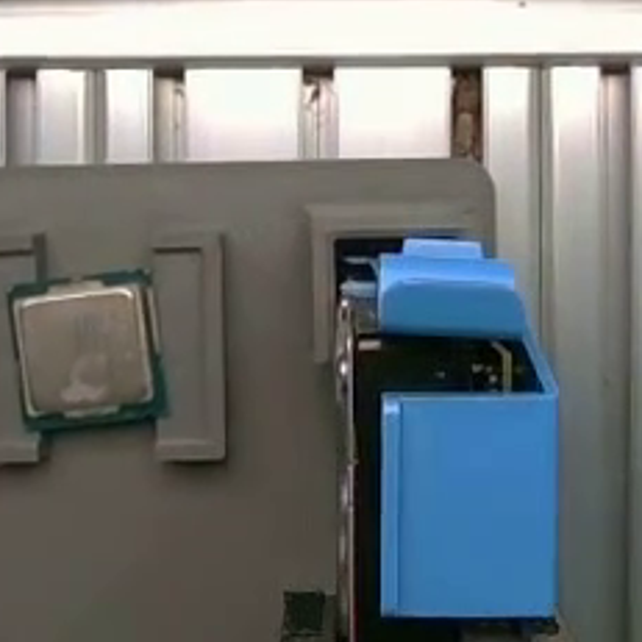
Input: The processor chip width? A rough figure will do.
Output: Approx. 3 cm
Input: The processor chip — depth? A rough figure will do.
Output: Approx. 27 cm
